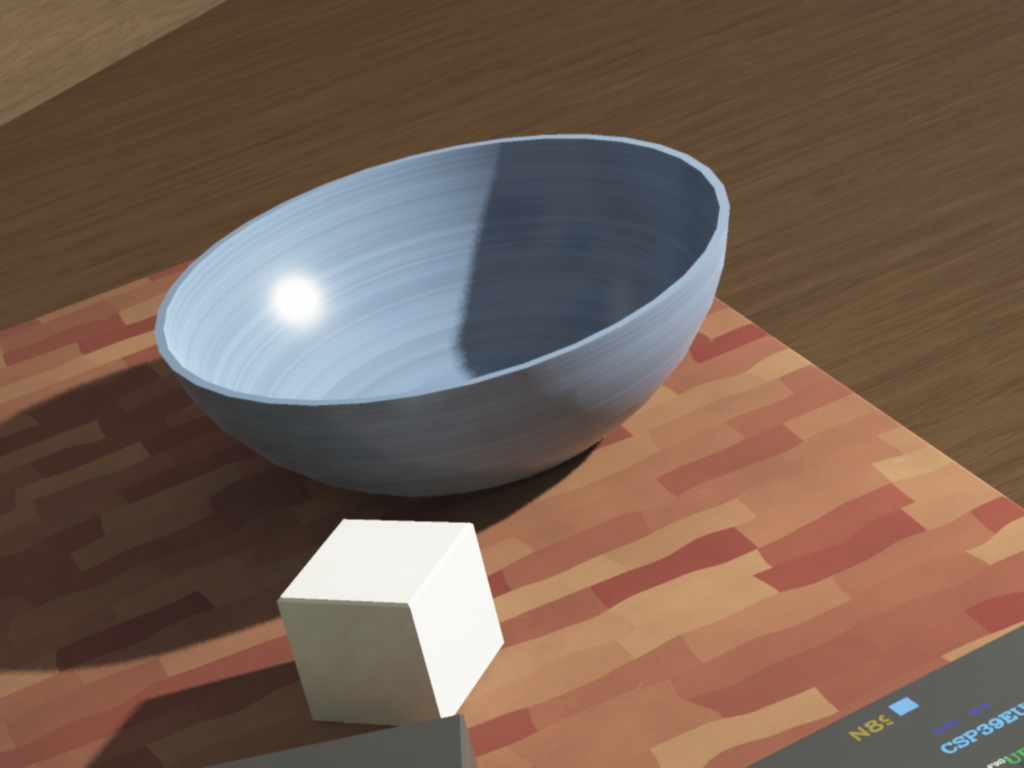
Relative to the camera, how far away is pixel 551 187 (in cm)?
91.2

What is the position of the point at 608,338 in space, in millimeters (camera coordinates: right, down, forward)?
(27, -13, 770)

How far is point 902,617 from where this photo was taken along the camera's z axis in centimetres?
71.9

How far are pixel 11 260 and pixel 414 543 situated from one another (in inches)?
116.72

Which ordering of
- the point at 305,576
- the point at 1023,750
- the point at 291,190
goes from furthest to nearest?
the point at 291,190 > the point at 305,576 > the point at 1023,750

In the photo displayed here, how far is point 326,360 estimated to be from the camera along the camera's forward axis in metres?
0.899

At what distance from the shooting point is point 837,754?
2.097 ft

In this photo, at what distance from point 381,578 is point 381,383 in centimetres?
19.0

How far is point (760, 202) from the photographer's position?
3.249 meters

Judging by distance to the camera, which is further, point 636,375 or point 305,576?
point 636,375

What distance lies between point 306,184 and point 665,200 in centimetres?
277.1

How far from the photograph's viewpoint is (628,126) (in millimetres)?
3555

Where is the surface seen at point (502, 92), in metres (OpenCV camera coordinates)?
(-0.013, -0.405, 3.769)

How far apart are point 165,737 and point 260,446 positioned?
0.100m

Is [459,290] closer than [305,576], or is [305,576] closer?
[305,576]

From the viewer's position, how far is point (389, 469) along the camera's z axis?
0.787 m

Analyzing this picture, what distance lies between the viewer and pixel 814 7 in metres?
3.795
